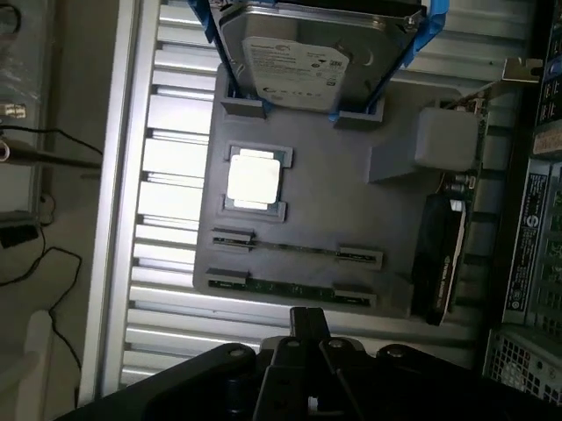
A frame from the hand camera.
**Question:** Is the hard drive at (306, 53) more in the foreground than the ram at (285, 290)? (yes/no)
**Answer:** yes

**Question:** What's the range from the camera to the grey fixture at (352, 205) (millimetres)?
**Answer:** 303mm

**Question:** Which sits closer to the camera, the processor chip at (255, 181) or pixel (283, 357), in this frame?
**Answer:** pixel (283, 357)

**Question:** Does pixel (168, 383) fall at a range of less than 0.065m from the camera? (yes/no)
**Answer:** no

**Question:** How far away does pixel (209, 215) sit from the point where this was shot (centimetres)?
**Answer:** 30.6cm

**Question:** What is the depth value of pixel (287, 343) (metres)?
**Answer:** 0.110m

